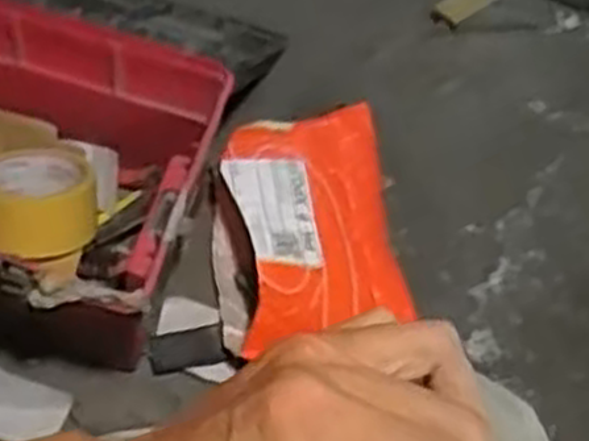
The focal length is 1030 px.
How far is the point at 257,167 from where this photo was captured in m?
0.809

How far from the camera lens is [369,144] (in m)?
0.877

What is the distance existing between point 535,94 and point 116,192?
15.48 inches

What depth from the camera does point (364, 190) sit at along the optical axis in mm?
851

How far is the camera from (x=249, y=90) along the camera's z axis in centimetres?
92.4

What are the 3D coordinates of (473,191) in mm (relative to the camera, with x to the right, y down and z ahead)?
(154, -24, 911)

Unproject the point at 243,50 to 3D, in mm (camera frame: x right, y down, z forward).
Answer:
(-46, -150, 922)

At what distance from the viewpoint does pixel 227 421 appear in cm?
29.5

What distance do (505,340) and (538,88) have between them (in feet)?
0.849

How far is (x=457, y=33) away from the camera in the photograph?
3.183ft

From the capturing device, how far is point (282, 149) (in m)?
0.831

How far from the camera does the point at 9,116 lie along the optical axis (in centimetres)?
84.9

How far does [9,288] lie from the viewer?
25.90 inches

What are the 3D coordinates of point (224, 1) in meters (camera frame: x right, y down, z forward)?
(-0.067, -0.206, 0.990)
